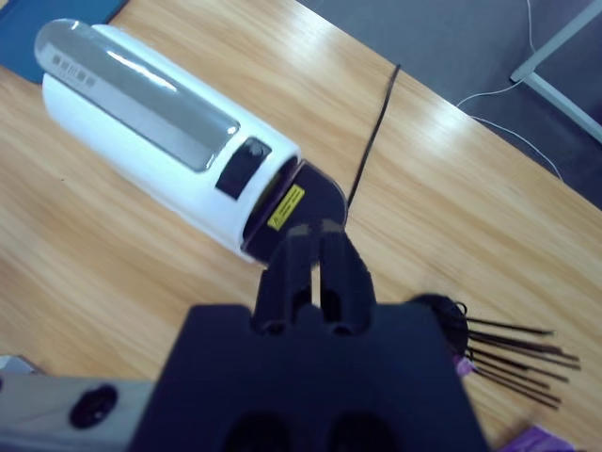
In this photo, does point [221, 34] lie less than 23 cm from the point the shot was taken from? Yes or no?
No
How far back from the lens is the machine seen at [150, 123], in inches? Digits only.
7.9
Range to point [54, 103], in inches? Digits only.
8.3
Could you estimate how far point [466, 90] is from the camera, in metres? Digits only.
1.370
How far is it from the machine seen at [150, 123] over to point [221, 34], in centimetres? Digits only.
36.2
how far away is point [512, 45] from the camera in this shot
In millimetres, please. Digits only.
1441
